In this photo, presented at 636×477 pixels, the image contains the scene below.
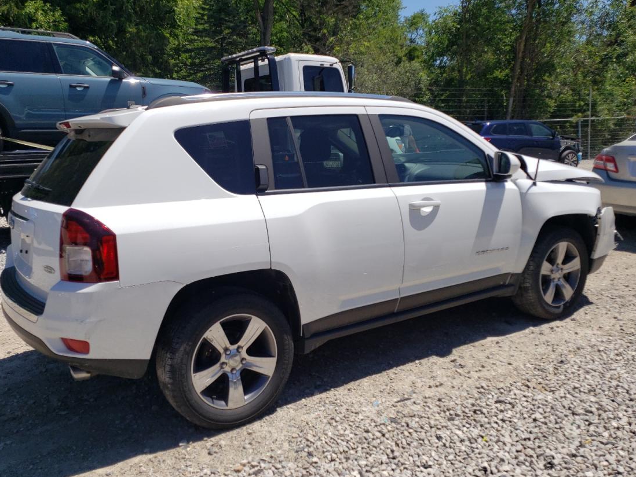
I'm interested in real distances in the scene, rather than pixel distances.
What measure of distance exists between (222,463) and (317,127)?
2061 mm

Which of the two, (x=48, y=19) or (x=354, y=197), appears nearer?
(x=354, y=197)

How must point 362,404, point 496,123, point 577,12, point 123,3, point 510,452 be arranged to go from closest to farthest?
point 510,452, point 362,404, point 496,123, point 123,3, point 577,12

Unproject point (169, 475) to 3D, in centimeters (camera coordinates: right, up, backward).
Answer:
(-76, -121, -287)

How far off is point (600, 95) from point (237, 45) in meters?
20.6

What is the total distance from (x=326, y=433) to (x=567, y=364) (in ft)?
6.14

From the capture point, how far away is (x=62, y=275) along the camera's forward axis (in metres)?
2.84

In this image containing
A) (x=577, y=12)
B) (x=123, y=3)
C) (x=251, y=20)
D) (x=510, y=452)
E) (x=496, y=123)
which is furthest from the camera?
(x=251, y=20)

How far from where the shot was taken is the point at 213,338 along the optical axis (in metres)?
3.11

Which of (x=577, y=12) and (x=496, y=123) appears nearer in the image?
(x=496, y=123)

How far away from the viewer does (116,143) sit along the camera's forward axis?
298cm

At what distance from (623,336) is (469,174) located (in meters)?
1.77

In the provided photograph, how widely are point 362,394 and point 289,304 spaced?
777 mm

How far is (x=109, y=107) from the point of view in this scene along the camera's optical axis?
8359 millimetres

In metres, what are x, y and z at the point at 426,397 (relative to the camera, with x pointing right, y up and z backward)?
(0.68, -1.00, -3.56)

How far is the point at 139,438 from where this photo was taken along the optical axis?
322cm

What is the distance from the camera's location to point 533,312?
473cm

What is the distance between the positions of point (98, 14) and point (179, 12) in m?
5.16

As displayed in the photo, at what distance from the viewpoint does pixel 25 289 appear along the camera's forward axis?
10.6 feet

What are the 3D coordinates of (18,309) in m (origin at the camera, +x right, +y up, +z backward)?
(-1.66, -0.40, -3.12)

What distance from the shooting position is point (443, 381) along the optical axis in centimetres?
377

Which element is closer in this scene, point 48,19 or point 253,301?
point 253,301

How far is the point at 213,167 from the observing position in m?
3.17
